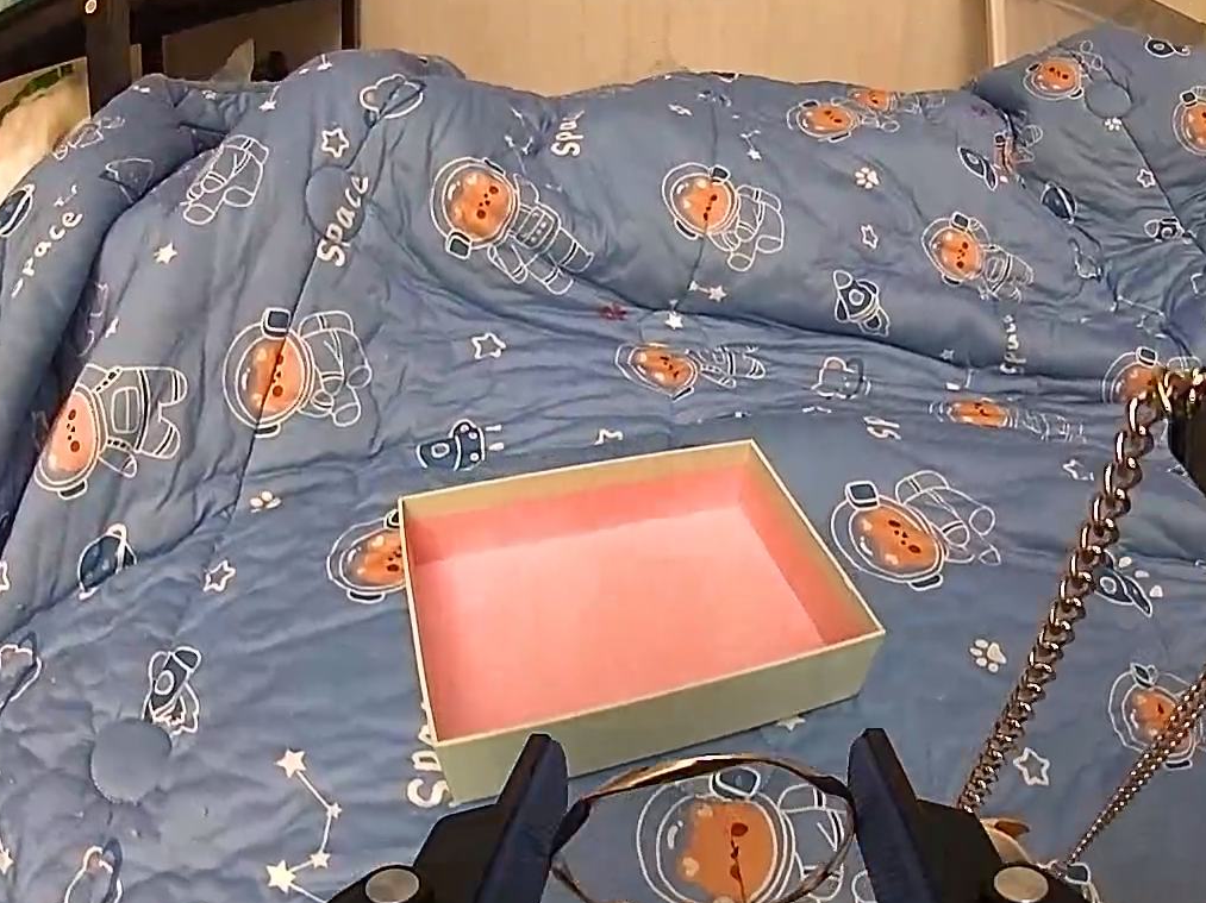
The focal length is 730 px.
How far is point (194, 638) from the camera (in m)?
0.32
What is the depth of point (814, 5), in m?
1.06
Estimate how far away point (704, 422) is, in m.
0.48
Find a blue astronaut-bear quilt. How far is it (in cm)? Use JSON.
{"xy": [101, 678], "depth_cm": 28.6}
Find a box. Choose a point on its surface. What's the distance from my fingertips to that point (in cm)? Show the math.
Where the fingertips would meet: at (709, 749), depth ≈ 13.1 cm
Box: at (630, 608), depth ≈ 37.8 cm
Ahead = object depth − fingertip depth = 37.8 − 13.1 = 24.7 cm
Right of the fingertips ≈ -4.1 cm
Down from the fingertips ≈ -0.9 cm
Total distance = √(ahead² + right² + down²) = √(24.7² + (-4.1)² + (-0.9)²) = 25.1 cm
